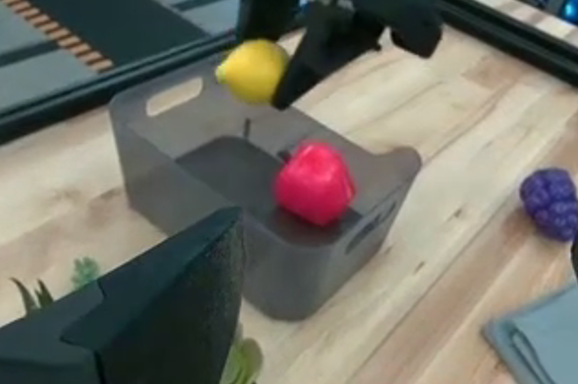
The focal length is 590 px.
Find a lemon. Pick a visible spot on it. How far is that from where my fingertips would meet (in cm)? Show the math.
Where the fingertips would meet: at (406, 230), depth ≈ 11.0 cm
Lemon: at (249, 68), depth ≈ 38.3 cm
Ahead = object depth − fingertip depth = 38.3 − 11.0 = 27.3 cm
Right of the fingertips ≈ -7.6 cm
Down from the fingertips ≈ -5.6 cm
Straight-line distance = √(ahead² + right² + down²) = √(27.3² + (-7.6)² + (-5.6)²) = 28.9 cm
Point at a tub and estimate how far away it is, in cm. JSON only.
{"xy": [264, 198], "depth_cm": 47.8}
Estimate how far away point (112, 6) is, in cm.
258.1
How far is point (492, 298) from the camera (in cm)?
43.9
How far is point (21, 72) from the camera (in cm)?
207.1
